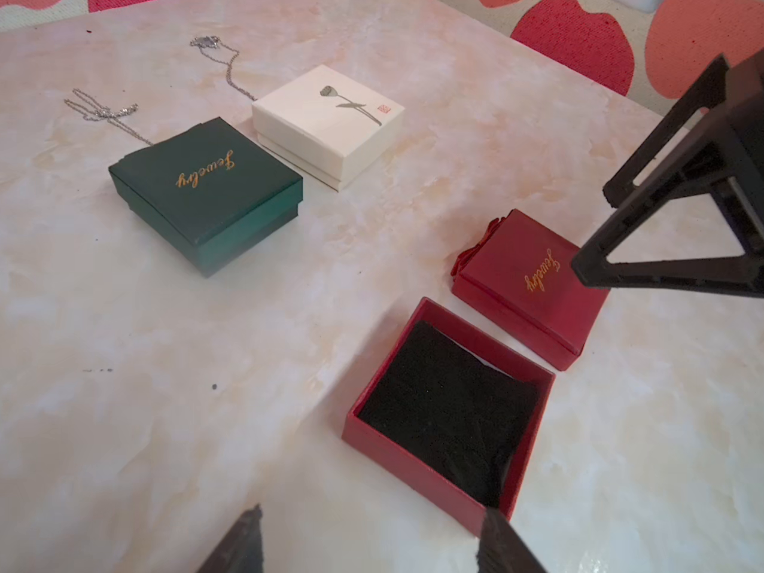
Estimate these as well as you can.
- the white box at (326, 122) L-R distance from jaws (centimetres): left 3.5
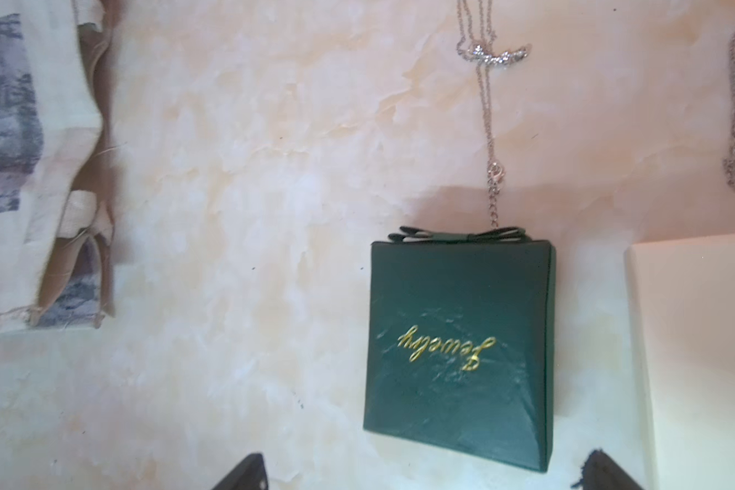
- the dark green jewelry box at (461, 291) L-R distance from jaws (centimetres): right 1.6
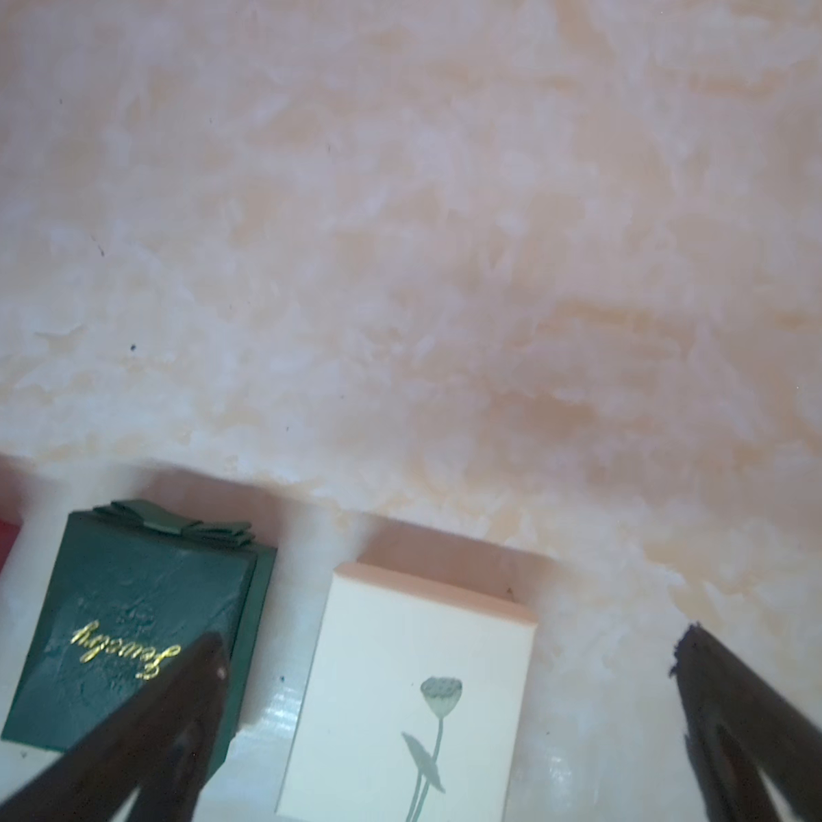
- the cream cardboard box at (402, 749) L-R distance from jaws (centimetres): left 1.8
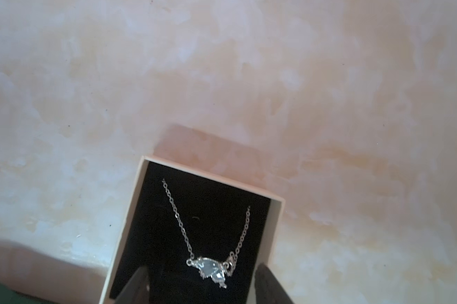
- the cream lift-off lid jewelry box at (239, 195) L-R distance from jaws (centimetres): right 2.6
